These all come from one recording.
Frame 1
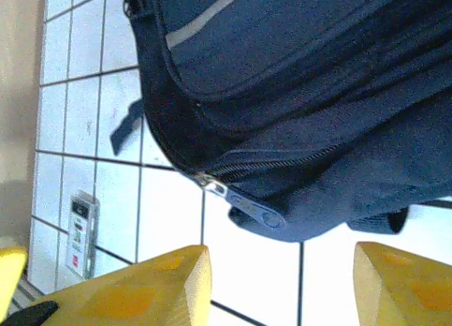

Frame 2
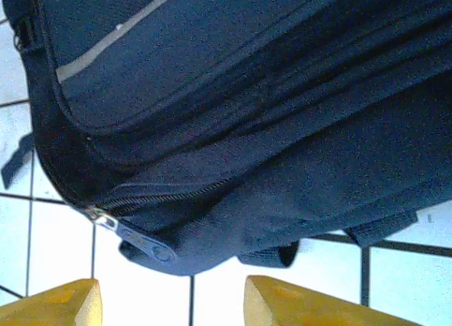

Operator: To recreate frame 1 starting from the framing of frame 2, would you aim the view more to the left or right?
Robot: Left
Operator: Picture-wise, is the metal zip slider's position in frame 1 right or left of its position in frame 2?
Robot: Right
